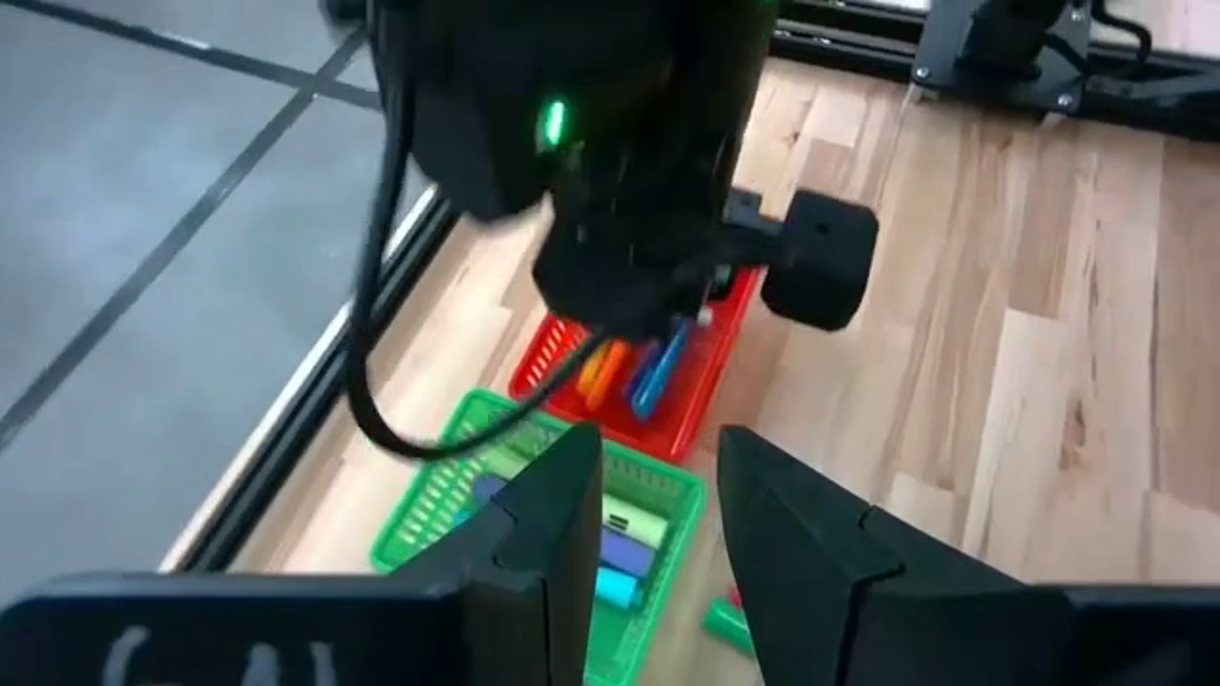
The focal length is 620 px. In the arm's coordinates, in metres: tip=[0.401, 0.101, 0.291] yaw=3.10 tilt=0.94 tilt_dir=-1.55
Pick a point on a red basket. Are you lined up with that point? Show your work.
Red basket: pixel (658, 437)
Where the gripper would land if lowered straight down: (675, 664)
Gap right in the picture ≈ -0.003 m
Gap up in the picture ≈ 0.131 m
Picture right, in the arm's axes = (cos(yaw), sin(yaw)) = (cos(3.10), sin(3.10)) = (-0.999, 0.042)
Picture up, in the arm's axes = (-sin(yaw), cos(yaw)) = (-0.042, -0.999)
Move = gap right × picture right + gap up × picture up = -0.003 × (-0.999, 0.042) + 0.131 × (-0.042, -0.999) = (-0.003, -0.131) m
Goal = tip + move = (0.401, 0.101) + (-0.003, -0.131) = (0.398, -0.030) m
Length of the move = √((-0.003)² + (-0.131)²) = 0.131 m
Lined up (within 0.02 m)? 0.131 ≥ 0.02, so no
